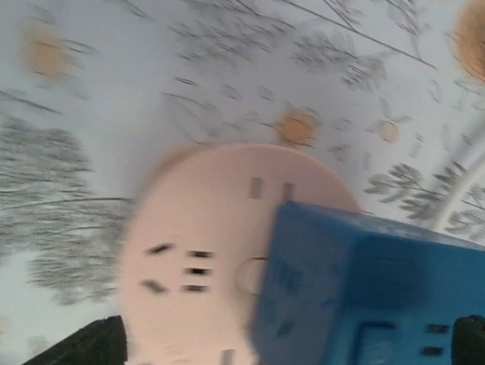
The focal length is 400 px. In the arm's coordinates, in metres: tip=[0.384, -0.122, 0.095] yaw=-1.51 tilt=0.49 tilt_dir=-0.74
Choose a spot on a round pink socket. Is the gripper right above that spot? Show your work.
Round pink socket: pixel (197, 236)
Going straight down, the gripper lands at: (232, 272)
Offset right in the image ~ -0.012 m
Offset up in the image ~ 0.015 m
Image right, in the arm's axes = (cos(yaw), sin(yaw)) = (cos(-1.51), sin(-1.51)) = (0.061, -0.998)
Image up, in the arm's axes = (-sin(yaw), cos(yaw)) = (0.998, 0.061)
Move = offset right * image right + offset up * image up = -0.012 * (0.061, -0.998) + 0.015 * (0.998, 0.061) = (0.014, 0.013) m
Target = tip + move = (0.384, -0.122) + (0.014, 0.013) = (0.398, -0.109) m
Length of the move = sqrt(0.014**2 + 0.013**2) = 0.019 m
Lined up (within 0.02 m)? 0.019 < 0.02, so yes
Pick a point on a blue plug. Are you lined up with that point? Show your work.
Blue plug: pixel (372, 282)
Going straight down, the gripper lands at: (232, 272)
Offset right in the image ~ 0.022 m
Offset up in the image ~ 0.012 m, ignoring height (the point only appears below the landing spot because of the viewpoint)
Image right, in the arm's axes = (cos(yaw), sin(yaw)) = (cos(-1.51), sin(-1.51)) = (0.061, -0.998)
Image up, in the arm's axes = (-sin(yaw), cos(yaw)) = (0.998, 0.061)
Move = offset right * image right + offset up * image up = 0.022 * (0.061, -0.998) + 0.012 * (0.998, 0.061) = (0.013, -0.021) m
Target = tip + move = (0.384, -0.122) + (0.013, -0.021) = (0.397, -0.143) m
Length of the move = sqrt(0.013**2 + (-0.021)**2) = 0.025 m
Lined up (within 0.02 m)? 0.025 >= 0.02, so no
